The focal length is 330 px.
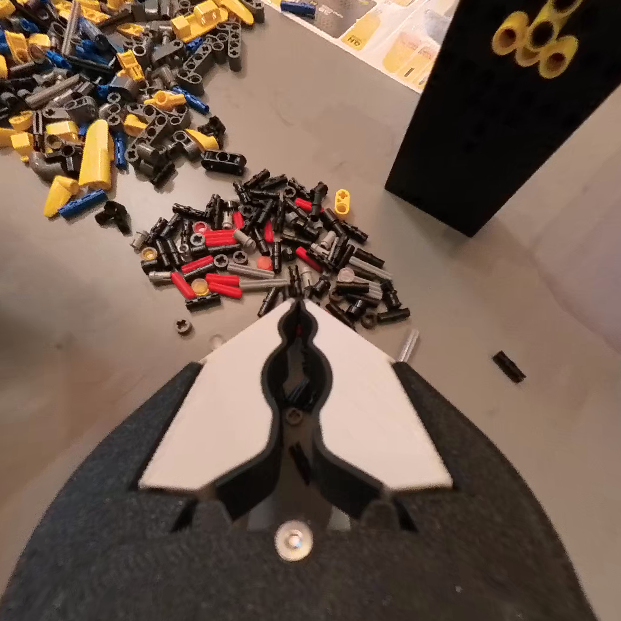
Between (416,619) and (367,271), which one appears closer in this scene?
(416,619)

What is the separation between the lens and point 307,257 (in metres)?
0.167

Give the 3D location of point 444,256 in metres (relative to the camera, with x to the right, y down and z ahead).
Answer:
(0.071, -0.028, 0.179)

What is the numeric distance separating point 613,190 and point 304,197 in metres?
0.185

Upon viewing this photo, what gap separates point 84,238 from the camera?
166 millimetres

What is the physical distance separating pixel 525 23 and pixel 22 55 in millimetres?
257

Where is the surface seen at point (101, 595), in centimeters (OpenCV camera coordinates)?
(-2.9, 4.0, 4.2)

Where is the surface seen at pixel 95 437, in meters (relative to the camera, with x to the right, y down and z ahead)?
(-0.091, 0.054, 0.132)

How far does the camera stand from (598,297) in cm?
17.6

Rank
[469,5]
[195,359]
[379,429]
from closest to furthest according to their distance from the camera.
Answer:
[379,429] → [469,5] → [195,359]

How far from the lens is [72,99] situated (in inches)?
7.50

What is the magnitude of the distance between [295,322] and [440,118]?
106mm

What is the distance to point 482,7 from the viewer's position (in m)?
0.112

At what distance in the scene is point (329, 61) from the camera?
8.90 inches

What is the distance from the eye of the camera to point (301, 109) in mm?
209

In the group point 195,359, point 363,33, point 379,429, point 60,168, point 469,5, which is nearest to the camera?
point 379,429

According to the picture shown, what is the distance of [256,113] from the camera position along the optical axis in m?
0.205

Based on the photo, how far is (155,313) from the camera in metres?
0.154

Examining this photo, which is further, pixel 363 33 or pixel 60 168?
pixel 363 33

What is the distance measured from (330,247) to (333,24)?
6.93 inches

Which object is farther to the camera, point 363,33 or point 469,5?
point 363,33

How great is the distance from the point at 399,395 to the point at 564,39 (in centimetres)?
11.6

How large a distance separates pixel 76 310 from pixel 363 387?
142 mm
